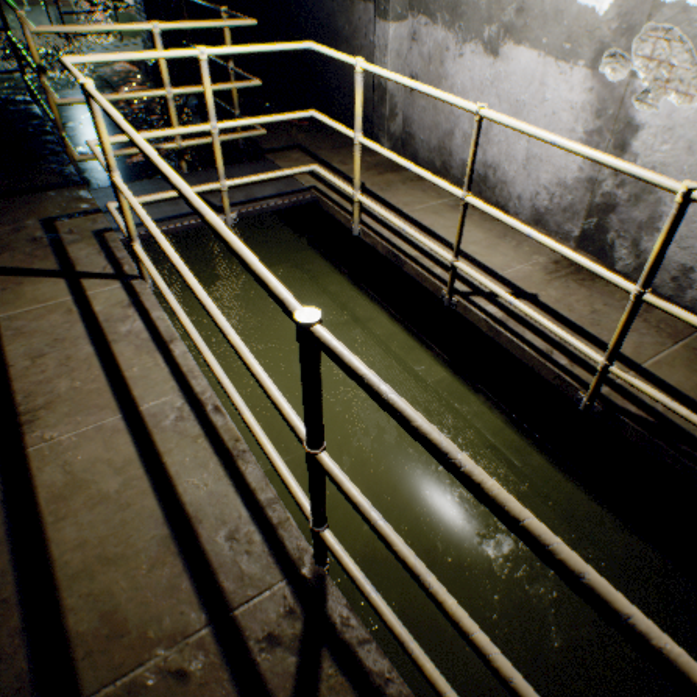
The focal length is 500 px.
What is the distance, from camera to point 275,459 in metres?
2.11

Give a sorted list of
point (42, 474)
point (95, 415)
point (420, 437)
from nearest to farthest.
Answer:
point (420, 437), point (42, 474), point (95, 415)

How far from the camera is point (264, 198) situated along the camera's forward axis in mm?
4792

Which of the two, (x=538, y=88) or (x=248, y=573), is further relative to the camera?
(x=538, y=88)

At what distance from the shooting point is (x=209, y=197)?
4.79m

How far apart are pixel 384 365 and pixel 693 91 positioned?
2.92m

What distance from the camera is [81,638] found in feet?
6.05

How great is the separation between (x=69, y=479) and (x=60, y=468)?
0.09 m

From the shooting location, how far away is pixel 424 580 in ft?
4.11

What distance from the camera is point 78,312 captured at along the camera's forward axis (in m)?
3.36

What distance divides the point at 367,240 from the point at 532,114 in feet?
5.62

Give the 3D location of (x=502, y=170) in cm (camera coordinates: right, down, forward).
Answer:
(144, -164, 457)

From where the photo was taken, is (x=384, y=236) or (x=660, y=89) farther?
(x=384, y=236)

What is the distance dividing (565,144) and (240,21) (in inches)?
144

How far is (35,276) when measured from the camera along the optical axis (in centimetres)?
367

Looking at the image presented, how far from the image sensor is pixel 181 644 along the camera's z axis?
1819 mm

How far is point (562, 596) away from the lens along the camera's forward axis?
9.45ft

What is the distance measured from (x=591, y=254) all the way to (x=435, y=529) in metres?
2.58

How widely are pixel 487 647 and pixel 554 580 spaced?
219cm

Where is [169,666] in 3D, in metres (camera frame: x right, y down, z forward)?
(-0.62, 1.12, 1.76)

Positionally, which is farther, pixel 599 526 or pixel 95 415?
pixel 599 526

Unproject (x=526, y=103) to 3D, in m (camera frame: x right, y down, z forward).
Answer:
(1.49, -2.03, 4.12)

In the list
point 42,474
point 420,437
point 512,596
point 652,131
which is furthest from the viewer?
point 652,131
